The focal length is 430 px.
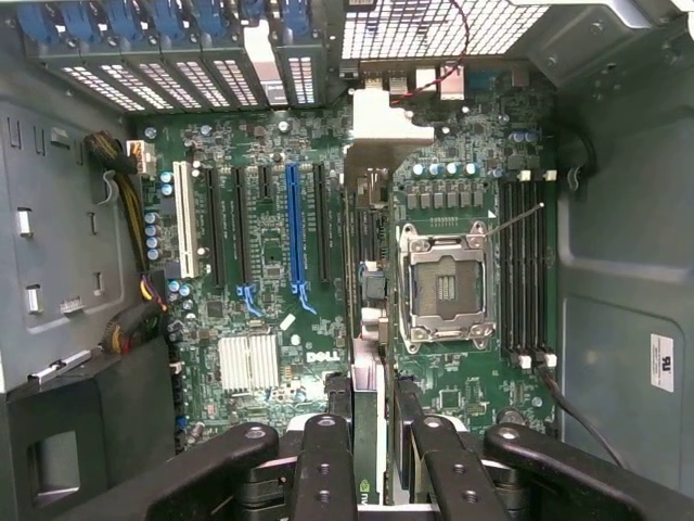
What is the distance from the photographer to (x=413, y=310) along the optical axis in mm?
335

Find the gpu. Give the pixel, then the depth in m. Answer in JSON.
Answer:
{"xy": [367, 249], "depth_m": 0.330}

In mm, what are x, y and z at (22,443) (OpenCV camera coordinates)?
(-146, 80, 191)

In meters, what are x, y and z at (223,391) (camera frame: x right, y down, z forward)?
(-0.096, 0.099, 0.336)

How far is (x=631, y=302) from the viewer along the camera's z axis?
26.1 cm

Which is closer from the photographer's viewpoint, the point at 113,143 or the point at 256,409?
the point at 113,143

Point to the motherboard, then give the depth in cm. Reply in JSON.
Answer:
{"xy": [271, 327], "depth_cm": 33.4}

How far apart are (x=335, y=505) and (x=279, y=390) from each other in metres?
0.27

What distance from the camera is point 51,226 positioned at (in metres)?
0.23

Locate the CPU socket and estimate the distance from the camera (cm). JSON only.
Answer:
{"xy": [444, 287], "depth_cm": 33.5}

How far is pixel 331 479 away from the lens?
8.4 cm

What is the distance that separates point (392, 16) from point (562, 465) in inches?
8.87

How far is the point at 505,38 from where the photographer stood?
0.26 metres

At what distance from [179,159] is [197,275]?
0.292 feet

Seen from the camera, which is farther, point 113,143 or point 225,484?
point 113,143

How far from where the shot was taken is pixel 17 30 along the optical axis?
0.21 metres

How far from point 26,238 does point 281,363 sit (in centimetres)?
19.0

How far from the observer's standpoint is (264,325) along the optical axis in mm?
334

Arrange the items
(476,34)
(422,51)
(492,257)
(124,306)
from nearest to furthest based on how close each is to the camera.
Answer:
(476,34), (422,51), (124,306), (492,257)

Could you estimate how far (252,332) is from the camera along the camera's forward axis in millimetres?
332
